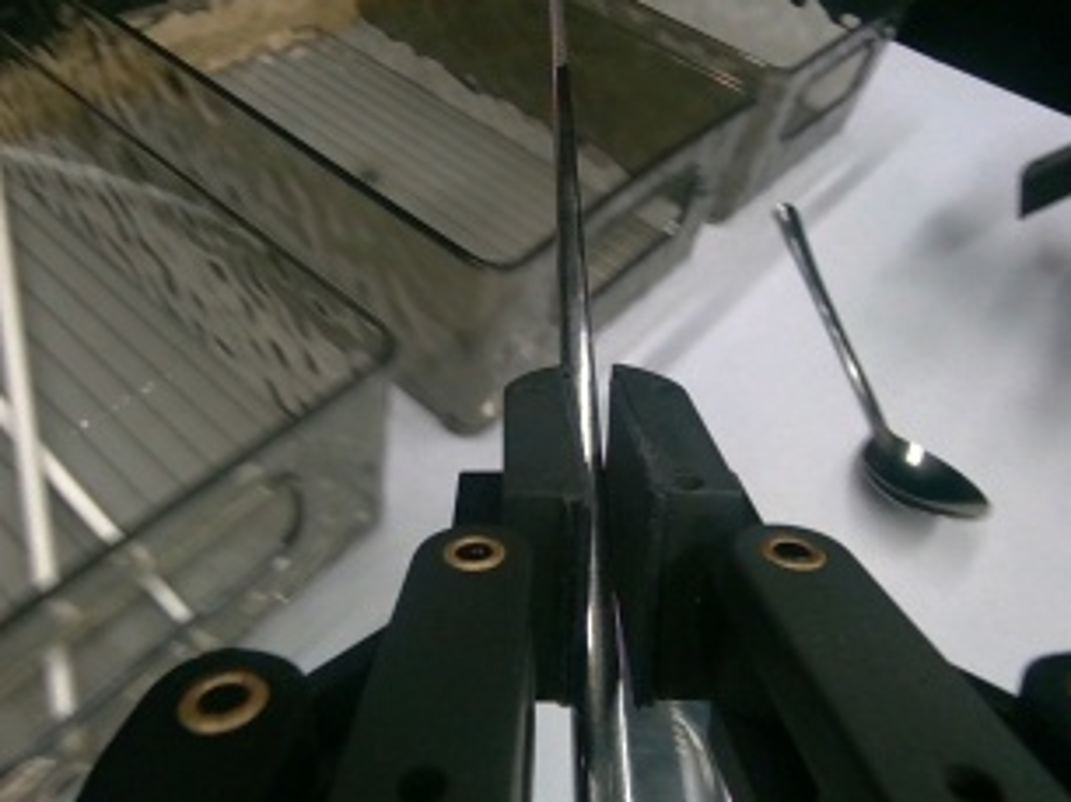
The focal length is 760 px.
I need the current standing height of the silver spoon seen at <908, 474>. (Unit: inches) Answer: It's 0.7 inches tall.
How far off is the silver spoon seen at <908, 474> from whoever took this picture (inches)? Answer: 10.3 inches.
